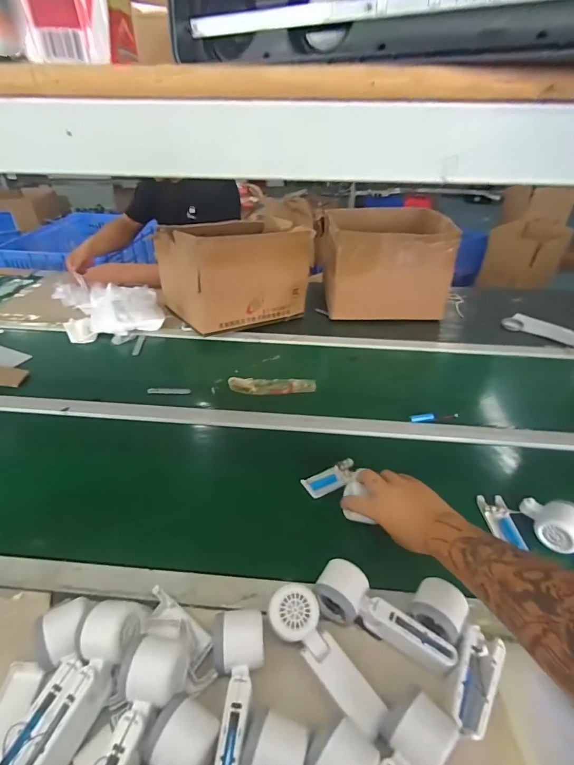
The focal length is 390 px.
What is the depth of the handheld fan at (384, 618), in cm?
47.3
